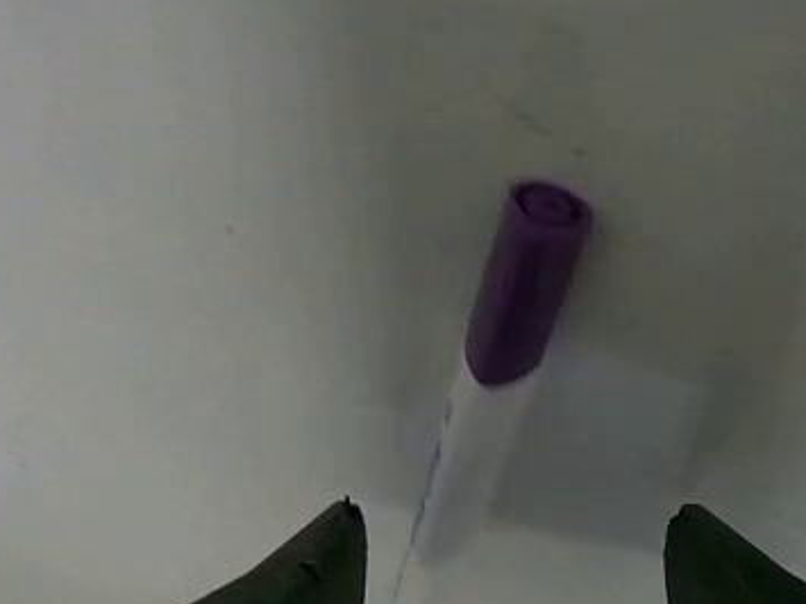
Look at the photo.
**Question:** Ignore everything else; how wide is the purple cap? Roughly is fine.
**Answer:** 1 centimetre.

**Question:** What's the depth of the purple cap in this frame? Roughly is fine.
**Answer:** 12 centimetres.

